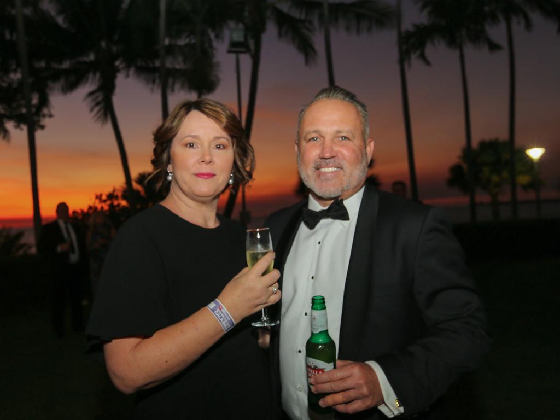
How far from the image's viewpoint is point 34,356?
22.6 feet

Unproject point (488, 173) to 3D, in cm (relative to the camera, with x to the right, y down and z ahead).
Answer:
(2583, -450, 5359)

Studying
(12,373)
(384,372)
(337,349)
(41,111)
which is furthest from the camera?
(41,111)

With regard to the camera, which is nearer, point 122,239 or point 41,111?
point 122,239

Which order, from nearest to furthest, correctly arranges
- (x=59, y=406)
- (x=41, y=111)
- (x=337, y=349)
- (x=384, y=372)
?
(x=384, y=372), (x=337, y=349), (x=59, y=406), (x=41, y=111)

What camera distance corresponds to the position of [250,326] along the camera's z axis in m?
2.49

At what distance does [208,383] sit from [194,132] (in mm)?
1358

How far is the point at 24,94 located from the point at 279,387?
43.6ft

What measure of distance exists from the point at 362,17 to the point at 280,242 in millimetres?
16725

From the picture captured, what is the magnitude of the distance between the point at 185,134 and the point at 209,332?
3.69 ft

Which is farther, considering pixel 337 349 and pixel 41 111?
pixel 41 111

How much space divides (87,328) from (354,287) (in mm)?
1301

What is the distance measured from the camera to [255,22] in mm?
14680

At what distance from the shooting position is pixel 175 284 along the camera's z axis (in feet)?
7.36

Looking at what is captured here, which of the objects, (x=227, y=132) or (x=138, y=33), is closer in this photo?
(x=227, y=132)

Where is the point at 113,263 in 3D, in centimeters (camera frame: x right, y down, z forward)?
(-79, 26, 205)

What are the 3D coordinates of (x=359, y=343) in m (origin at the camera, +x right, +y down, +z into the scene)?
(0.40, 0.67, 2.17)

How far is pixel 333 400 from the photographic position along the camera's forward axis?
185 centimetres

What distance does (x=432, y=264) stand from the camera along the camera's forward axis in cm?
211

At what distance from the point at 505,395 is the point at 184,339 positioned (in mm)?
4499

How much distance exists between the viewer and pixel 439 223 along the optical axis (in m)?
2.23

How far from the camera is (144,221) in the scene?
7.41ft

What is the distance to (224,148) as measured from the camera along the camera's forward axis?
2521mm
